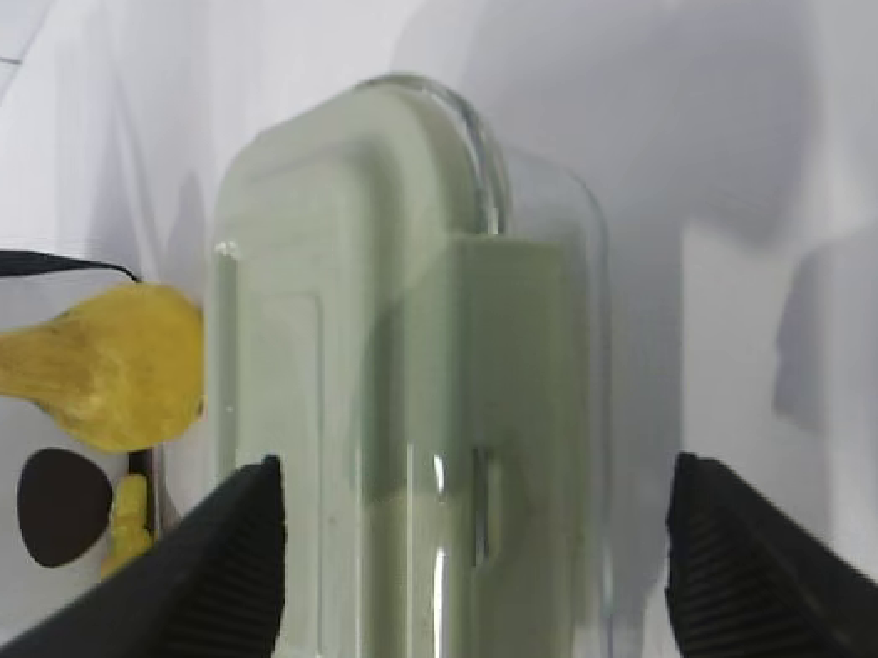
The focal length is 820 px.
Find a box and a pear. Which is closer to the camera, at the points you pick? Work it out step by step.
Box: at (428, 471), depth: about 13.1 cm
Pear: at (99, 370), depth: about 31.7 cm
Compare the depths: 13.1 < 31.7
Closer to the camera: box
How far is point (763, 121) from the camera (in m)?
0.149
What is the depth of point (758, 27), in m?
0.150
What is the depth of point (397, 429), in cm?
13.4
